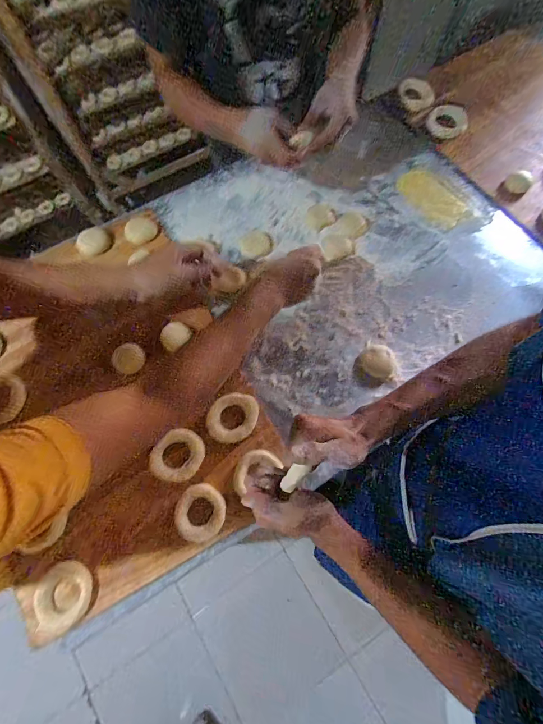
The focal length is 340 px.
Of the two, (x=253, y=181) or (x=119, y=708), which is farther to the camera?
(x=119, y=708)

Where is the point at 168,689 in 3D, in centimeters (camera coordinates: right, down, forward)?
(-35.5, 112.4, 118.0)

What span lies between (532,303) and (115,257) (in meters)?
0.78

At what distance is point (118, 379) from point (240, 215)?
39.4 centimetres

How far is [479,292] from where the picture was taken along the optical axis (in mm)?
630

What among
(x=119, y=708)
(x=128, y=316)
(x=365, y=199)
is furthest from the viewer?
(x=119, y=708)

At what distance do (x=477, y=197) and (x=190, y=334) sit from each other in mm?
640

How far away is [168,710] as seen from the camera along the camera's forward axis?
116.6cm

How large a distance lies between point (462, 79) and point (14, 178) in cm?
162.8

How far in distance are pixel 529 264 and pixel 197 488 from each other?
710 mm

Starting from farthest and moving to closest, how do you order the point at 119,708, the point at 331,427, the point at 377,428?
the point at 119,708 → the point at 377,428 → the point at 331,427

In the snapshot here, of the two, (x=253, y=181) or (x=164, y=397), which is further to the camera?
(x=253, y=181)

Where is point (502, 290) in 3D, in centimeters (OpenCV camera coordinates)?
(42.0, -13.0, 62.5)

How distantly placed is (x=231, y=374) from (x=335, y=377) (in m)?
0.18

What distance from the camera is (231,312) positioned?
2.017ft

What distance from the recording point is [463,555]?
363mm

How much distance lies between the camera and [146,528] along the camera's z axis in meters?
0.50

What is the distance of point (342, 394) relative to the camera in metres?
0.57

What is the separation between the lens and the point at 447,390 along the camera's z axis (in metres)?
0.41

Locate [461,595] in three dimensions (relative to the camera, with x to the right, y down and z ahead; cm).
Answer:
(19.0, 23.3, 34.3)

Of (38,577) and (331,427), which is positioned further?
(38,577)

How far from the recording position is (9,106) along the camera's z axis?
1219 millimetres

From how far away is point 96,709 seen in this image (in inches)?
45.05
